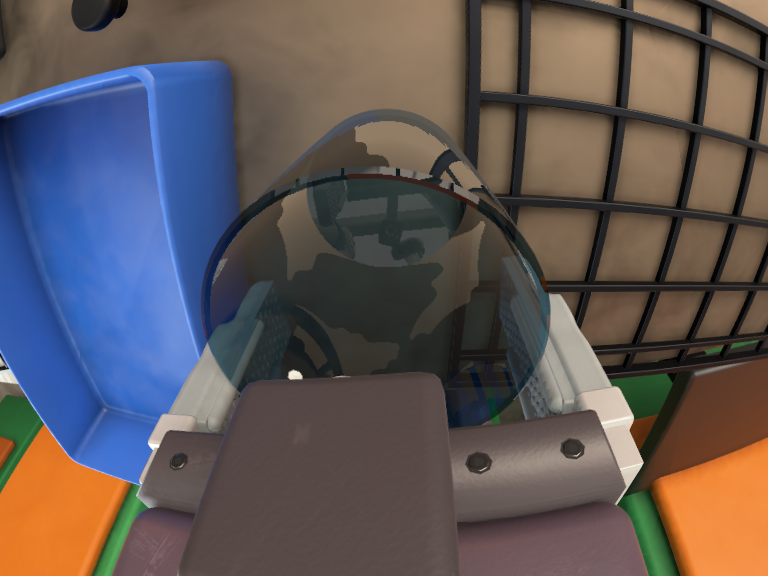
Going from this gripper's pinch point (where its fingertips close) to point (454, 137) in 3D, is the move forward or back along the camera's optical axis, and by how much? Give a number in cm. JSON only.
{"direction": "forward", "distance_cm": 6.2}

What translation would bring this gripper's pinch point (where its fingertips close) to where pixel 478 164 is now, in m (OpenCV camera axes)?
(0.056, -0.080, 0.070)

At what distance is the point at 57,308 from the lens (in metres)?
0.299

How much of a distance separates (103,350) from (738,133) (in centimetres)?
60.0

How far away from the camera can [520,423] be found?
0.069 m

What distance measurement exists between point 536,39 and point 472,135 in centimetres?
7.4

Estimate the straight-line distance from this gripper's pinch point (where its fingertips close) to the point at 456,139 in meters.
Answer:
0.120

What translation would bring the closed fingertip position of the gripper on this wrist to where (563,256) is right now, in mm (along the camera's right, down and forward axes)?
(126, -26, 100)

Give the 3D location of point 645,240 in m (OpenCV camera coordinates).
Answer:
(0.197, -0.036, 0.247)

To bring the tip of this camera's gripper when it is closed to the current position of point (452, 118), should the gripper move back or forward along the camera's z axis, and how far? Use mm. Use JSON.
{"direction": "forward", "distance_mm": 56}

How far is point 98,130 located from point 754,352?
2.161ft

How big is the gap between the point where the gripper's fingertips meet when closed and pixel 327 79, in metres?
0.139

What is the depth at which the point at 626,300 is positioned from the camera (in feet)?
0.904

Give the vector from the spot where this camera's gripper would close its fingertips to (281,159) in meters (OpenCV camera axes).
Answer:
(-0.067, -0.085, 0.073)

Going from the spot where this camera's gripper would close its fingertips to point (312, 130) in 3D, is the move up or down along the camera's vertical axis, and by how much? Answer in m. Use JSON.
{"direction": "up", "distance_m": 0.100}

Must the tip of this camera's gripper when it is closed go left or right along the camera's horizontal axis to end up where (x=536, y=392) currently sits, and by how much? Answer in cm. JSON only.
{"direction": "right", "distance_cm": 4.3}

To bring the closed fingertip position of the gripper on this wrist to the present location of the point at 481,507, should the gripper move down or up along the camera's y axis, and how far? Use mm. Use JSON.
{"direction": "down", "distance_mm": 32}

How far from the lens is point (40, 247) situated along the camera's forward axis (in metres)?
0.263

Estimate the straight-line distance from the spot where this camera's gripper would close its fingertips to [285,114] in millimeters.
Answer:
138

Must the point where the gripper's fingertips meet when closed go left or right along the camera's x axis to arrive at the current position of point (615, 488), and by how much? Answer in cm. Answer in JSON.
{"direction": "right", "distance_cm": 3.7}
